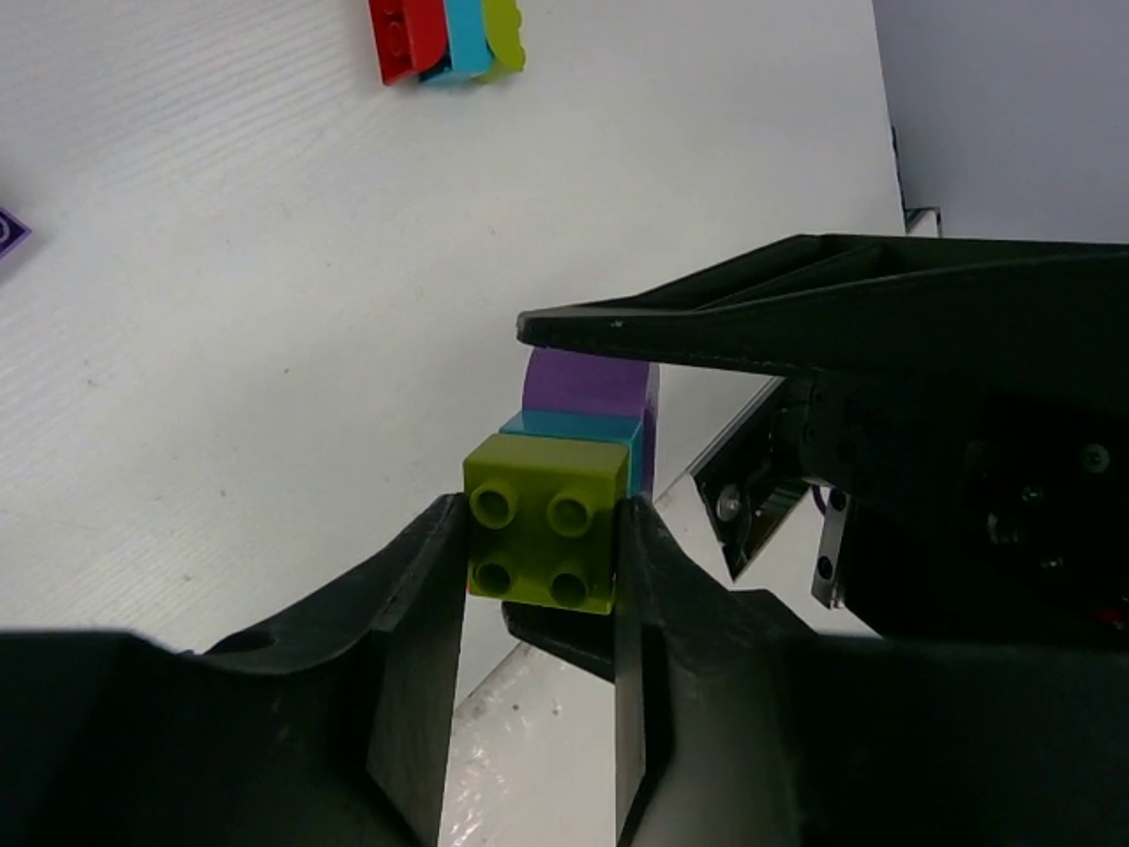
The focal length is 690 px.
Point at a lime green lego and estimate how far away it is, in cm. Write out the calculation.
Position in the image: (542, 494)
Edge pixels: (530, 603), (550, 438)
Apparent span = sqrt((550 - 530)^2 + (603 - 438)^2) = 166 px
True span ≈ 3.4 cm
Distance from the camera = focal length * true span / apparent span = 690 * 3.4 / 166 = 14.1 cm
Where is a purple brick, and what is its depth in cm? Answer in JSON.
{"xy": [577, 383], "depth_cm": 17.3}
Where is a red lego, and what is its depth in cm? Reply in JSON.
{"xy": [420, 48], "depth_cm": 28.3}
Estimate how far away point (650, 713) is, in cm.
7.4
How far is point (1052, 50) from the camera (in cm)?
51.0
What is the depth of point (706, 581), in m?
0.096
